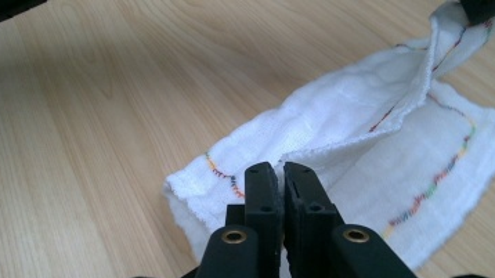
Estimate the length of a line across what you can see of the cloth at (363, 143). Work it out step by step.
True size: about 16.0 cm
Opposite edges: (324, 75), (429, 256)
Size in pixels = sqrt((429 - 324)^2 + (256 - 75)^2) = 209 px
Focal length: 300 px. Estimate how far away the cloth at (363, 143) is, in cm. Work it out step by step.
Depth = focal length * true size / size in pixels = 300 * 16.0 / 209 = 23.0 cm
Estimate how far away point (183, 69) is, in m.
0.27
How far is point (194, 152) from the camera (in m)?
0.21
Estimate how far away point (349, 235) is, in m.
0.07
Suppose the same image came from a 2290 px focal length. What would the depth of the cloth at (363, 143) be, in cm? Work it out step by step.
Depth = focal length * true size / size in pixels = 2290 * 16.0 / 209 = 175.3 cm
